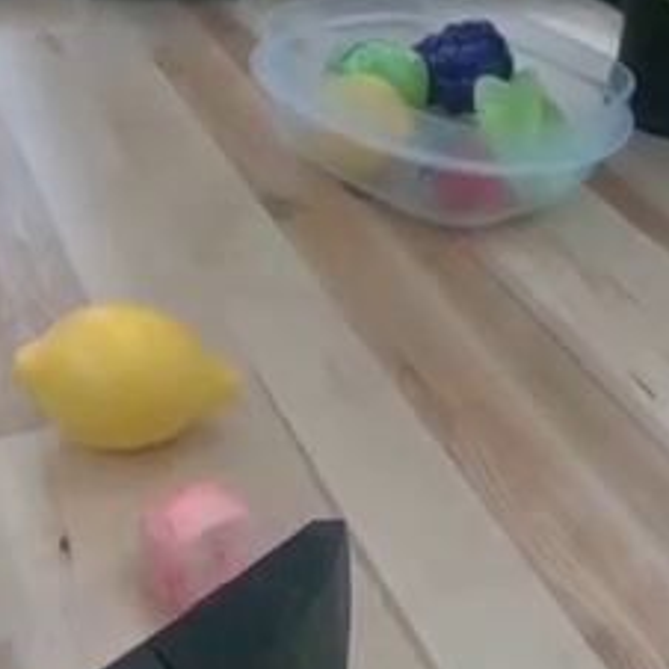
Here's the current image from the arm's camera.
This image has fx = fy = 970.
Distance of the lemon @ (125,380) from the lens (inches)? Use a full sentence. The distance from the camera to the lemon @ (125,380) is 10.6 inches.
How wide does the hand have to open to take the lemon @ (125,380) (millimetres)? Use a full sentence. The real width of the lemon @ (125,380) is roughly 45 millimetres.
